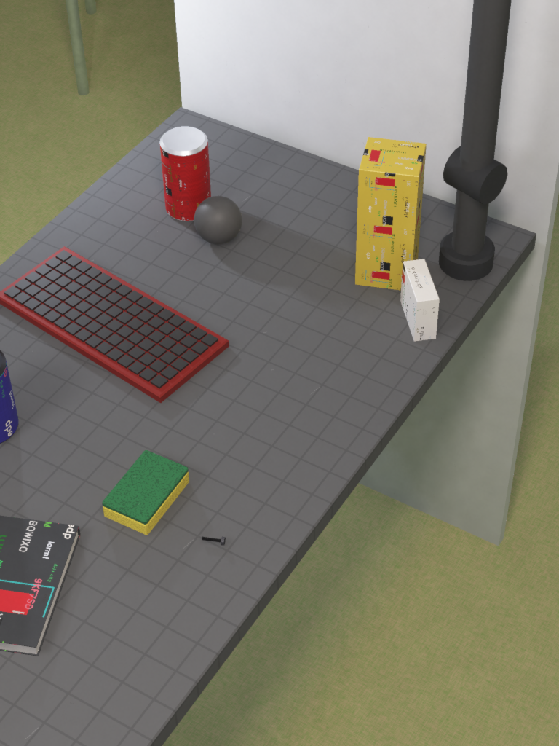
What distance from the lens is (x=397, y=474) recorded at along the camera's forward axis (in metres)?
2.53

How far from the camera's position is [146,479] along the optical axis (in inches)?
64.35

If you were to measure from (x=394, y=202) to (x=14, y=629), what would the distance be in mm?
712

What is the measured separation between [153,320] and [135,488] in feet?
0.96

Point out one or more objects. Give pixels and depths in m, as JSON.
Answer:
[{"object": "can", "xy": [185, 171], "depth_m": 1.939}, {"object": "box", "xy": [389, 210], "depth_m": 1.806}]

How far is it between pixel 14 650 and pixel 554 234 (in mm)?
1923

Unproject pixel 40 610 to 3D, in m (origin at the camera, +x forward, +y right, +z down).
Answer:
(1.519, -0.257, 0.255)

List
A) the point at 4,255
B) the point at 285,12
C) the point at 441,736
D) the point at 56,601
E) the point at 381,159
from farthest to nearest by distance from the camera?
1. the point at 4,255
2. the point at 441,736
3. the point at 285,12
4. the point at 381,159
5. the point at 56,601

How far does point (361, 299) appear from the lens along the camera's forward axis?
1887mm

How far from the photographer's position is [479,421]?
2.32 m

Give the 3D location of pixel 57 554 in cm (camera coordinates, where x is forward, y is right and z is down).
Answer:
(157.1, -24.6, 20.2)

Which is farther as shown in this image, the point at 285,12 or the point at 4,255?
the point at 4,255

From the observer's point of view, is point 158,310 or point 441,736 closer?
point 158,310

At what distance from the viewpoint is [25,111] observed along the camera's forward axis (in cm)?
345.6

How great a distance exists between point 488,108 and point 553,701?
103.1 centimetres

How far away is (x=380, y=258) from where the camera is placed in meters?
1.86

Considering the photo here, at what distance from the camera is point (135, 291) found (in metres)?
1.88

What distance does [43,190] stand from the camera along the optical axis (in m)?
3.23
